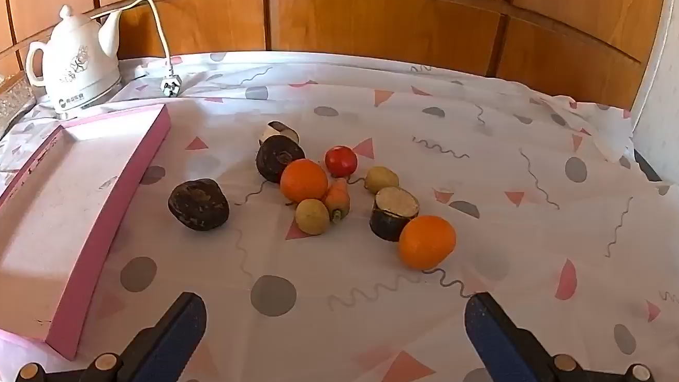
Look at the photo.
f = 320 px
The large orange @ 426,239 — how wide is it in reality? Round it. Answer in a sentence. -> The physical width of the large orange @ 426,239 comes out to 4 cm.
What's the range from the camera to the red tomato? Round it. Answer in a sentence. -> The red tomato appears at a camera distance of 29 cm.
For my depth test, please say which of the large orange @ 426,239 and the white ceramic electric kettle is the farther object. Answer in a sentence. -> Of the large orange @ 426,239 and the white ceramic electric kettle, the one farther from the camera is the white ceramic electric kettle.
